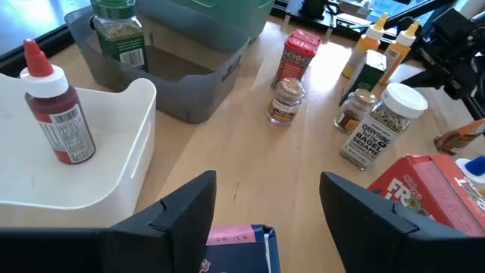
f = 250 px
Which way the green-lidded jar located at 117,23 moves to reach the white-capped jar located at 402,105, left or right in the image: right.
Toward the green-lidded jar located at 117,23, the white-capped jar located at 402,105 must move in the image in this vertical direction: up.
